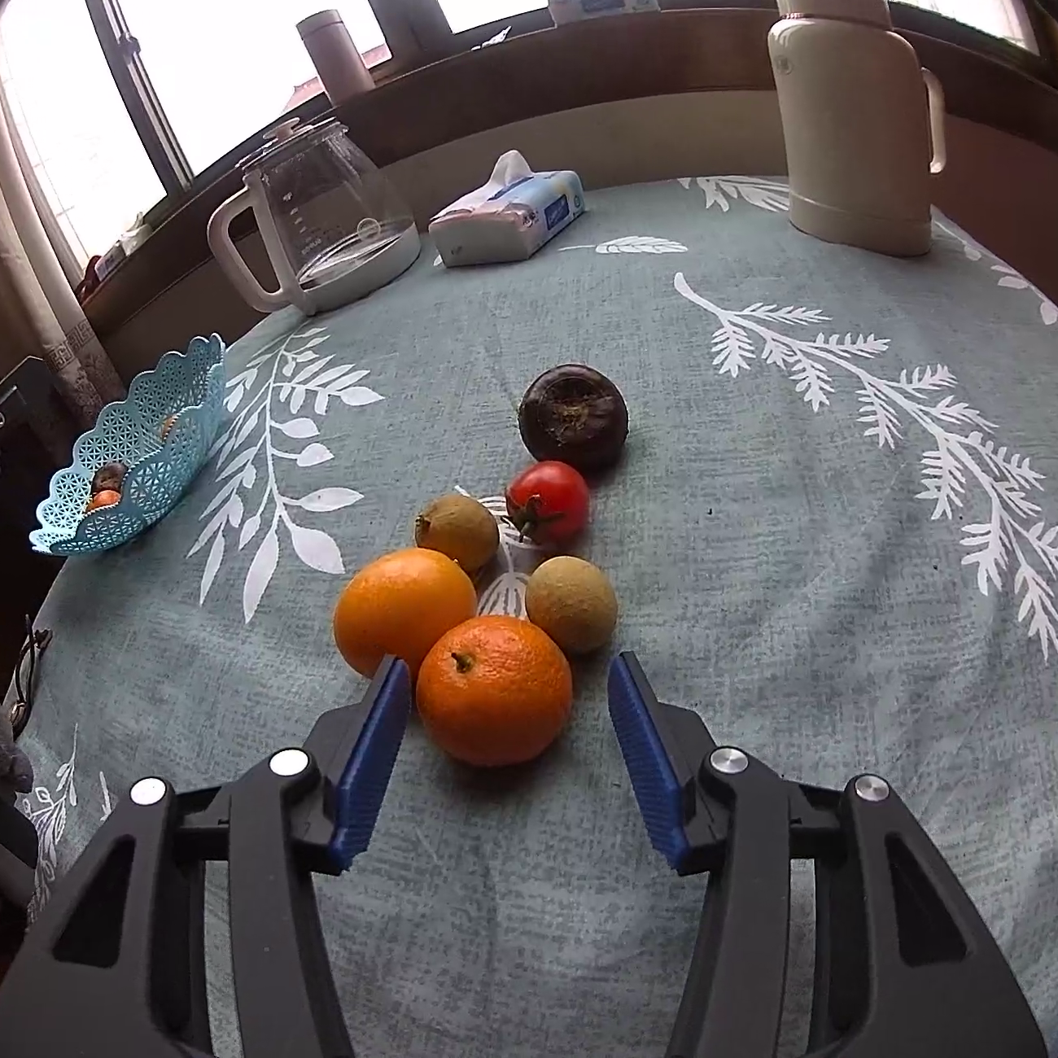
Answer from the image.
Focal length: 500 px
Query: Is the tomato near (x=547, y=497) narrow enough to fit between the fingers when they open to 1 cm? (yes/no)
Result: No.
Query: What depth direction, closer to the camera or farther from it, takes the oval orange fruit near (x=493, y=696) to the dark fruit near (x=570, y=413)?
Result: farther
Query: In camera terms, the target is the oval orange fruit near (x=493, y=696): what left/right, up/down and forward/back move should the tomato near (x=547, y=497) make to get there? Report lengths in cm. Count right and down and forward as positive.
Result: -1.5, 4.8, -4.8
Query: In the image, to move the dark fruit near (x=570, y=413) to the oval orange fruit near (x=493, y=696), is the direction down or up?
Result: down
